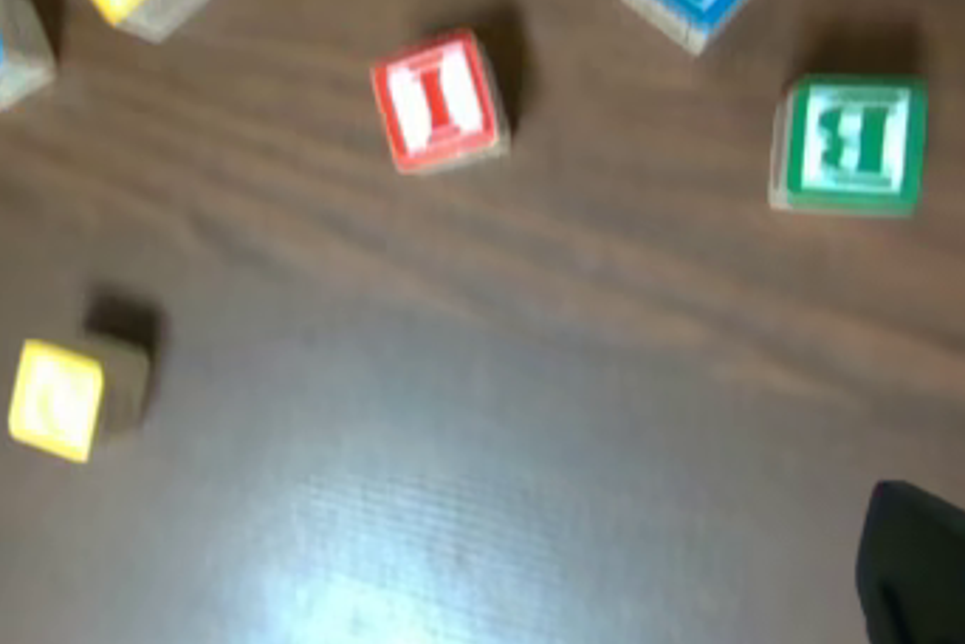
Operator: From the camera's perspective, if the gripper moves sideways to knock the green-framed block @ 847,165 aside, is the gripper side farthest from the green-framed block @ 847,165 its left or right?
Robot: left
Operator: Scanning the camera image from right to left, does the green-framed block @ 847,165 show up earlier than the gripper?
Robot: yes
